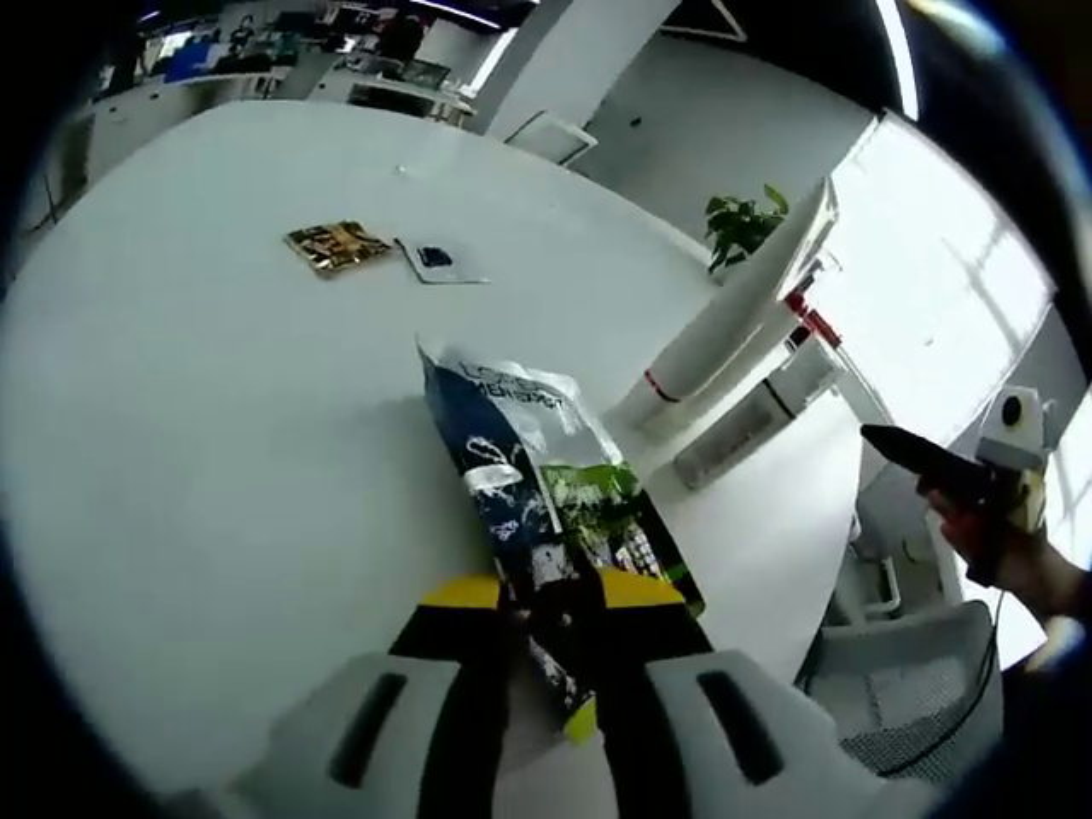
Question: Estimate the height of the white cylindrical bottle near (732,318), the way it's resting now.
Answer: 173 mm

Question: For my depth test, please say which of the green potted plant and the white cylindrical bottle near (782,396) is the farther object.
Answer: the green potted plant

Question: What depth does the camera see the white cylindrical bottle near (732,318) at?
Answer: 166 mm

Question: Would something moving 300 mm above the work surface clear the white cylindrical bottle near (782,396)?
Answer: yes

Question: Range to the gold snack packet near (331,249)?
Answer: 188 mm

